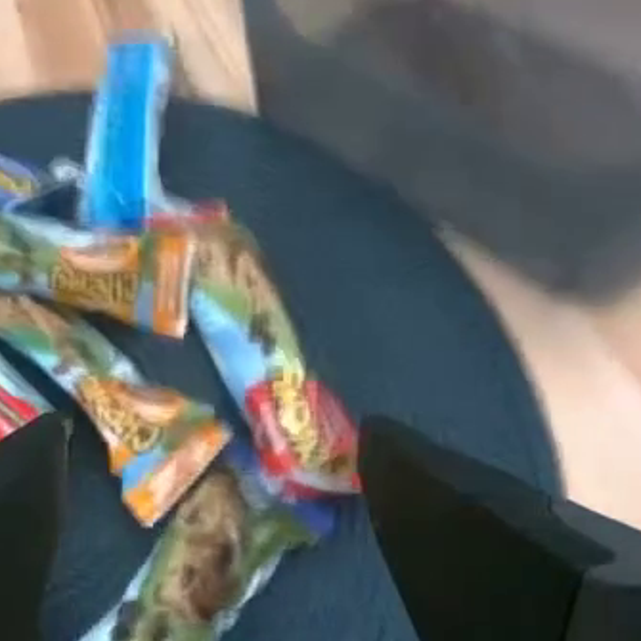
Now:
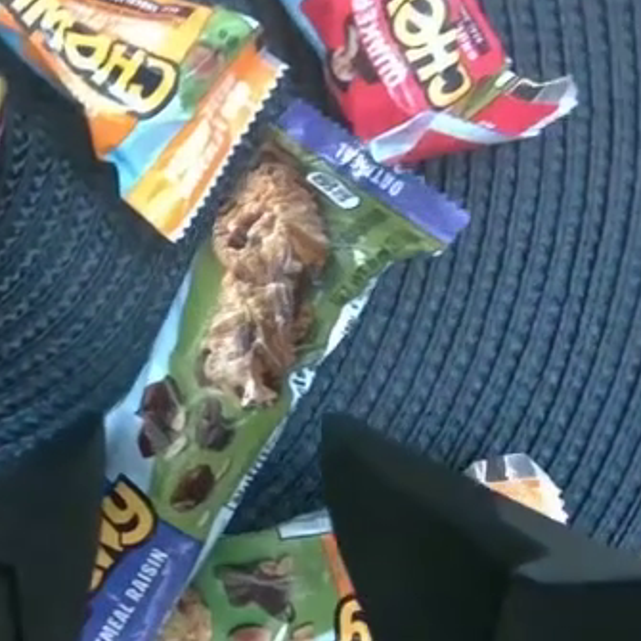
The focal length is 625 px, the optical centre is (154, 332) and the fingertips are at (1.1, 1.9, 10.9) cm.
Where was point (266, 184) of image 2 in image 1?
[212, 487]
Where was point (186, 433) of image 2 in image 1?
[141, 634]
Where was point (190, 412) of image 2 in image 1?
[145, 621]
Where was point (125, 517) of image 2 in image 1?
out of view
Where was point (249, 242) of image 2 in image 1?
[198, 521]
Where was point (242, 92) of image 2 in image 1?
[201, 447]
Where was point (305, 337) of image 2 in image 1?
[229, 587]
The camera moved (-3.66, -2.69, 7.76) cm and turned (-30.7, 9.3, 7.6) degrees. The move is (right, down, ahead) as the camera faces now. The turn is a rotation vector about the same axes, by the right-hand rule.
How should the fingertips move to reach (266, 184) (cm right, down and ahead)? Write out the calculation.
In image 1: (212, 487)
Lens distortion: small
With the camera's turn undone = (212, 487) rotated by (30.7, -9.3, -7.6) degrees = (105, 142)
Shift in x = 105 − 266 = -161 px
Pixels from centre = 105 − 154 = -49 px
Depth = (focal length × move right − pixels from centre × move ahead) / shift = (625 × (-3.66) − (-49) × 7.76) / (-161) = (-2287.5 − (-380.24)) / (-161) = -1907.26 / (-161) = 11.8 cm
Right of the camera = (x − centre x) × depth / focal length = (266 − 154) × 11.8 / 625 = 2.1 cm
Down from the camera = (y − centre y) × depth / focal length = (184 − 332) × 11.8 / 625 = -2.8 cm
Offset = (right, down, depth) − fingertips = (2.1, -2.8, 11.8) − (1.1, 1.9, 10.9) = (1.0, -4.7, 0.9) cm
If I closed now, would that point be between the fingertips? no
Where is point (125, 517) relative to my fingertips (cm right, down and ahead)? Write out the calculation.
In image 1: out of view, so can't triangulate
Depth ≈ 10.5 cm
Right of the camera = (x − centre x) × depth / focal length = (125 − 154) × 10.5 / 625 = -0.5 cm
Down from the camera = (y − centre y) × depth / focal length = (517 − 332) × 10.5 / 625 = 3.1 cm
Offset = (right, down, depth) − fingertips = (-0.5, 3.1, 10.5) − (1.1, 1.9, 10.9) = (-1.6, 1.2, -0.4) cm
If I closed now, would that point be between the fingertips? maybe
